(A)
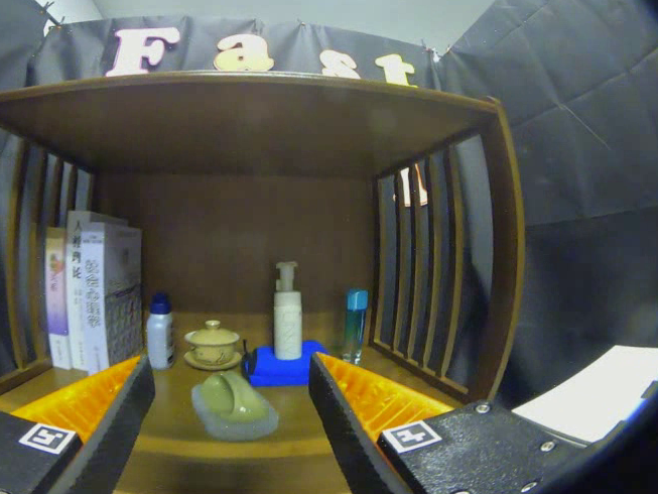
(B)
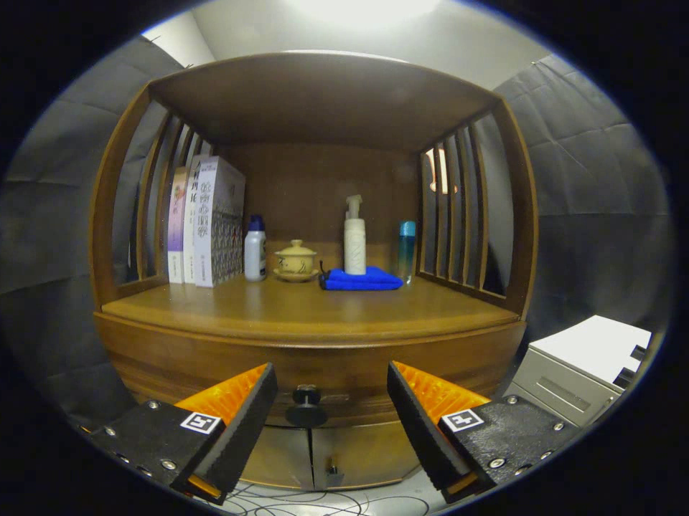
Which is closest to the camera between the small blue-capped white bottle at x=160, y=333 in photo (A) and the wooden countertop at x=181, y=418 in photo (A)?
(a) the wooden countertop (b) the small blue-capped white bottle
(a) the wooden countertop
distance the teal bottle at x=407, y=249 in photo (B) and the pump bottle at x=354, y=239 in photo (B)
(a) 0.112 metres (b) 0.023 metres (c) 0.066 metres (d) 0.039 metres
(a) 0.112 metres
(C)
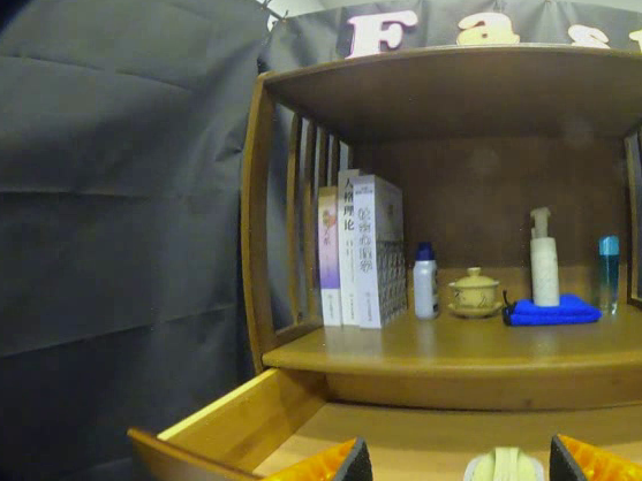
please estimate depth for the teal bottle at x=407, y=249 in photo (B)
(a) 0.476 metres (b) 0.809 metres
(a) 0.476 metres
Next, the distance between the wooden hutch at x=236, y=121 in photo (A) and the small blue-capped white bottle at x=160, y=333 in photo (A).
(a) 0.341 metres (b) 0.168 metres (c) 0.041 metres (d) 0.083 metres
(a) 0.341 metres
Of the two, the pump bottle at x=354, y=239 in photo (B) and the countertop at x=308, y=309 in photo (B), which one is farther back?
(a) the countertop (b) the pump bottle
(b) the pump bottle
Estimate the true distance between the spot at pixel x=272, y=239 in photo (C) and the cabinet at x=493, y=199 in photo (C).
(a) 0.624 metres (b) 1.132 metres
(a) 0.624 metres
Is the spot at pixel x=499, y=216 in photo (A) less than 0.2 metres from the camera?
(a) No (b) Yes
(a) No
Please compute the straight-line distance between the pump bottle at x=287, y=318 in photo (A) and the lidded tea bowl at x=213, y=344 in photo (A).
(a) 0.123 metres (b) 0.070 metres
(a) 0.123 metres
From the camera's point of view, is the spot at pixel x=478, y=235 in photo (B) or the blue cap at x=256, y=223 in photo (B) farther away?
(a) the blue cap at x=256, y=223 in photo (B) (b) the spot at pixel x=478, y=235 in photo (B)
(a) the blue cap at x=256, y=223 in photo (B)
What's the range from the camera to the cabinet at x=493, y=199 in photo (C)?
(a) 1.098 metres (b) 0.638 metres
(b) 0.638 metres
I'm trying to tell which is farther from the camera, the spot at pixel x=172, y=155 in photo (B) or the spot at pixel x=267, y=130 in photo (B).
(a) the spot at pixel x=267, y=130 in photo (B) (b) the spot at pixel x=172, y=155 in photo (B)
(a) the spot at pixel x=267, y=130 in photo (B)
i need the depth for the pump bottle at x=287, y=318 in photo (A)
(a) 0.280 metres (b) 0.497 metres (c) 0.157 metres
(b) 0.497 metres
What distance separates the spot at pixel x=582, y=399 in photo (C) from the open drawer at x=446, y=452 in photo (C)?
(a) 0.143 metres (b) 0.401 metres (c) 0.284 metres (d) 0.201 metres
(d) 0.201 metres
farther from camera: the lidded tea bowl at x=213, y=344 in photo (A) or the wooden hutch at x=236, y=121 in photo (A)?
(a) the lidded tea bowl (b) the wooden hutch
(a) the lidded tea bowl
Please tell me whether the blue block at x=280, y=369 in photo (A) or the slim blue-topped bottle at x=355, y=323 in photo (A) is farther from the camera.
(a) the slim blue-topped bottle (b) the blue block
(a) the slim blue-topped bottle
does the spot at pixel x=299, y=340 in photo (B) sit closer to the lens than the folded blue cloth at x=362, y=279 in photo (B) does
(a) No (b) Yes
(b) Yes
